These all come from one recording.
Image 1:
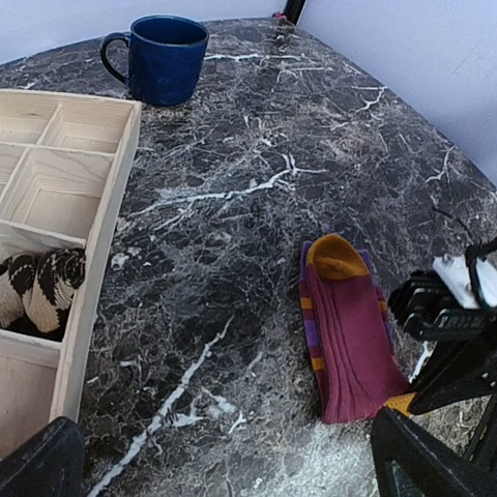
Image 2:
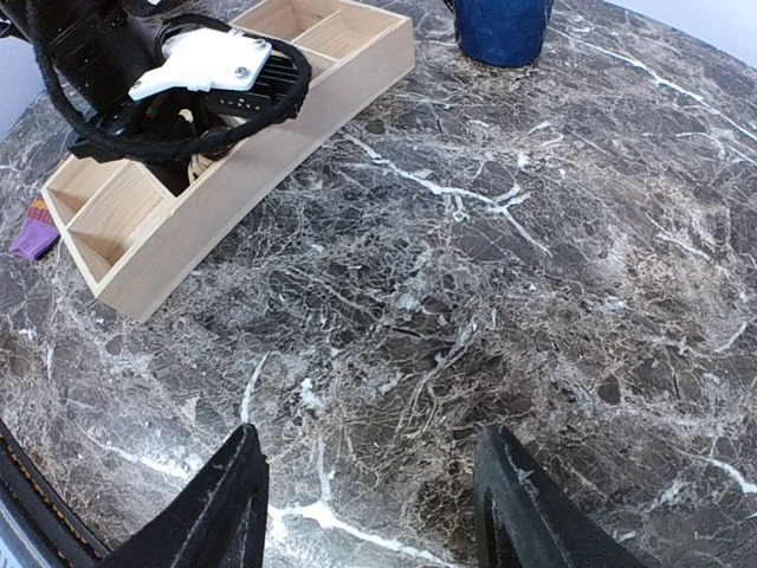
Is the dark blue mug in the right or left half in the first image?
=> Left.
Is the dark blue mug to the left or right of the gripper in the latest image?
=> Right.
